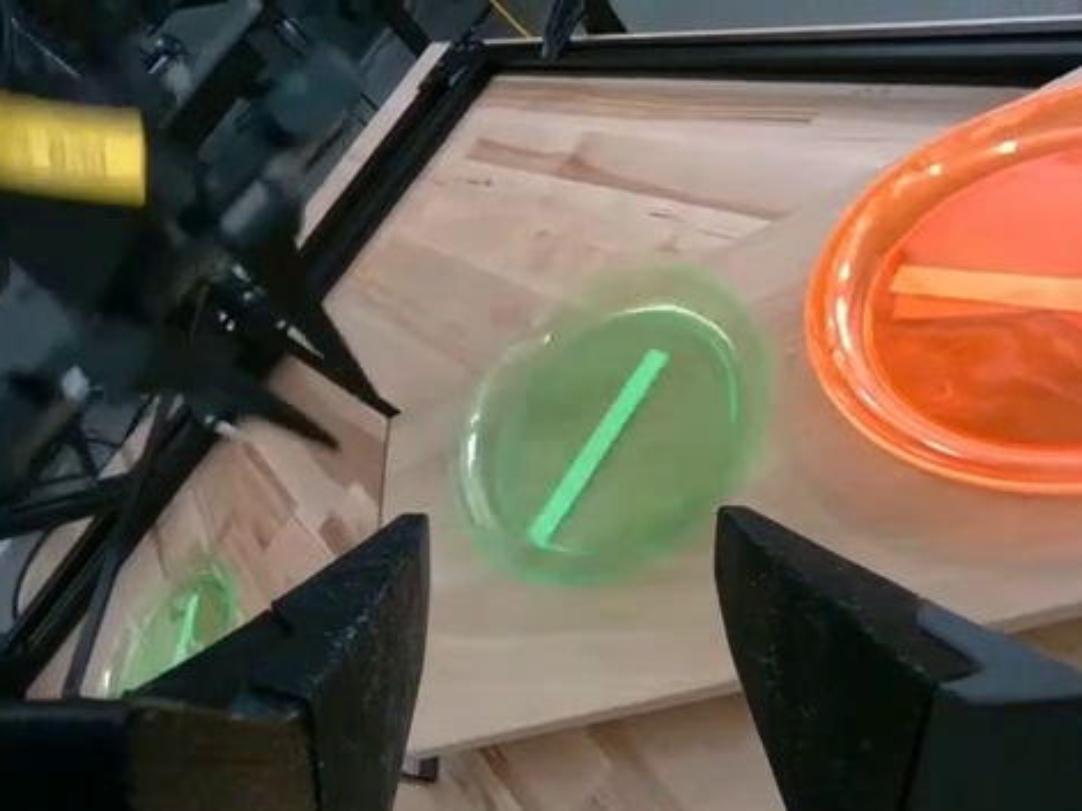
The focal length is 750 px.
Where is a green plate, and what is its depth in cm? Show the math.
Pixel: (614, 433)
Edge pixels: (474, 538), (755, 330)
Span in pixels = √((755 - 474)² + (538 - 330)²) = 350 px
Real span ≈ 16.1 cm
Distance = focal length × real span / span in pixels = 750 × 16.1 / 350 = 34.5 cm
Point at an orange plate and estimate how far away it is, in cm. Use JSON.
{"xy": [1018, 295], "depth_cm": 25.7}
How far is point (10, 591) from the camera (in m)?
0.78
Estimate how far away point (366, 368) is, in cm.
59.5
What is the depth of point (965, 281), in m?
0.27
